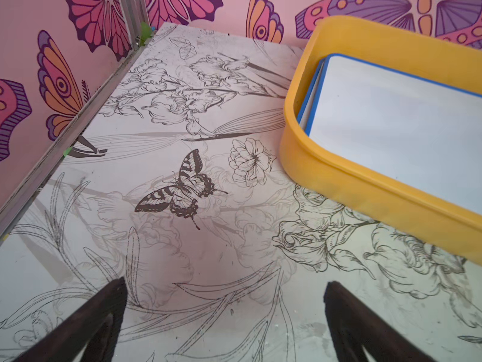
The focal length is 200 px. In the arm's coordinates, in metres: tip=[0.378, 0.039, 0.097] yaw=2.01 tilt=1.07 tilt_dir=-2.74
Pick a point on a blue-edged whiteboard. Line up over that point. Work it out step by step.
Blue-edged whiteboard: at (435, 136)
Spot straight below the gripper: (219, 306)
Gap right in the picture ≈ 0.238 m
Gap up in the picture ≈ 0.150 m
Picture right, in the arm's axes = (cos(yaw), sin(yaw)) = (cos(2.01), sin(2.01)) = (-0.425, 0.905)
Picture up, in the arm's axes = (-sin(yaw), cos(yaw)) = (-0.905, -0.425)
Move = gap right × picture right + gap up × picture up = 0.238 × (-0.425, 0.905) + 0.150 × (-0.905, -0.425) = (-0.237, 0.152) m
Target = tip + move = (0.378, 0.039) + (-0.237, 0.152) = (0.141, 0.191) m
Distance to move = √((-0.237)² + 0.152²) = 0.282 m
Lined up to begin with (within 0.02 m)? 0.282 ≥ 0.02, so no
